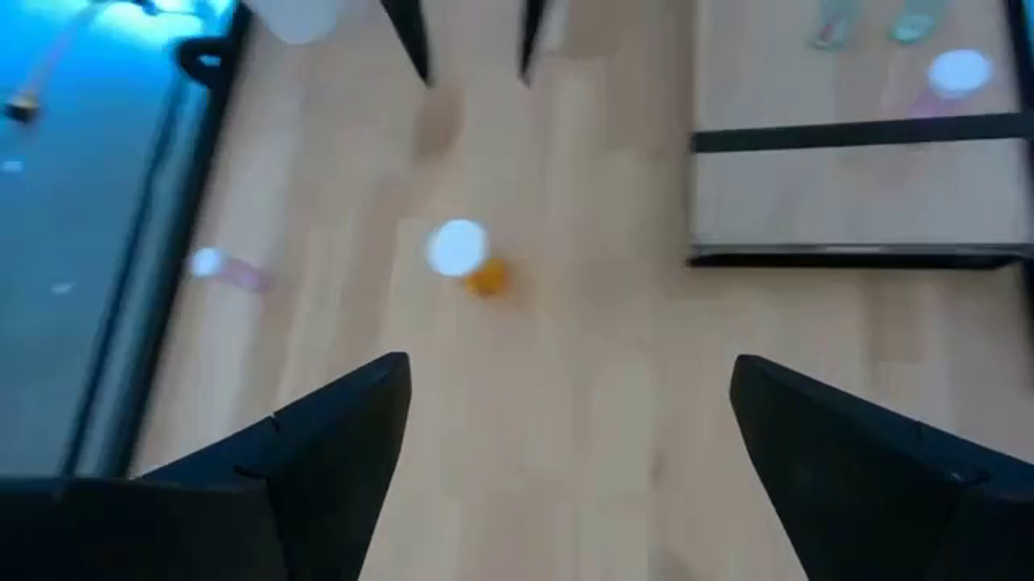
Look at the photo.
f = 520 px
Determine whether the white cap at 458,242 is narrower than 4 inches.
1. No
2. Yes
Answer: 2
